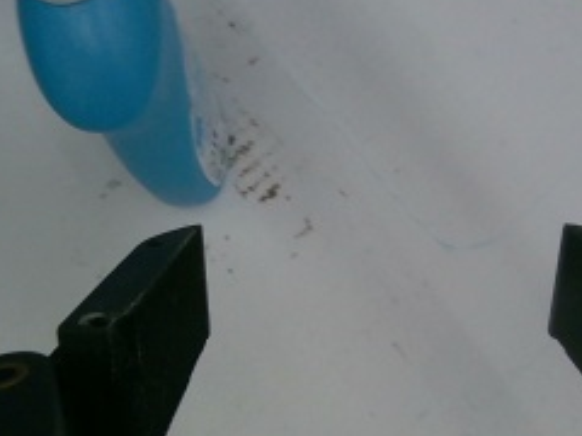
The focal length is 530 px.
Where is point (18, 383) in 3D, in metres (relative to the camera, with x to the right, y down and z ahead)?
(-0.033, 0.020, 0.065)

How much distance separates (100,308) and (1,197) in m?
0.329

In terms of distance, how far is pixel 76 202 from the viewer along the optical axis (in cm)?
35.3

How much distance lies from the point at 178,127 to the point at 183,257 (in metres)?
0.169

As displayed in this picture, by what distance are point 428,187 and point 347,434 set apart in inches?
6.44

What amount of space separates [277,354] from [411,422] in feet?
0.299

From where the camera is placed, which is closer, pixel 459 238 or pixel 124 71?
pixel 124 71

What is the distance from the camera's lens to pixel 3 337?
0.338m

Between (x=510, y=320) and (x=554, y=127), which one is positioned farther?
(x=554, y=127)

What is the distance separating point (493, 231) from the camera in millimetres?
334

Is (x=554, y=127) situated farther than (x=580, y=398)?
Yes

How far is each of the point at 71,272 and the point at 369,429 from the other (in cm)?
21.1

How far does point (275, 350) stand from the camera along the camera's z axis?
0.326m

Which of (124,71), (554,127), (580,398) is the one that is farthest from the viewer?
(554,127)

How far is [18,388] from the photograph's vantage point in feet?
0.211

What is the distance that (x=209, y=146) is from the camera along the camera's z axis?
308 mm

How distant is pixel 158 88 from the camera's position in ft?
0.695

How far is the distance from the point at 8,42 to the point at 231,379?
10.91 inches

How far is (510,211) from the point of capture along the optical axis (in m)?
0.336

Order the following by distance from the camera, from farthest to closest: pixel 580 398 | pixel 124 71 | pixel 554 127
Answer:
pixel 554 127 > pixel 580 398 > pixel 124 71

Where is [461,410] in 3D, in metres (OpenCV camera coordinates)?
(0.105, 0.118, 0.312)

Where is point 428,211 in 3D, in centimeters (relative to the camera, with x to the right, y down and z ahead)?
(9.0, -0.4, 33.9)

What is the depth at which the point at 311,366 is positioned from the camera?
0.323 meters
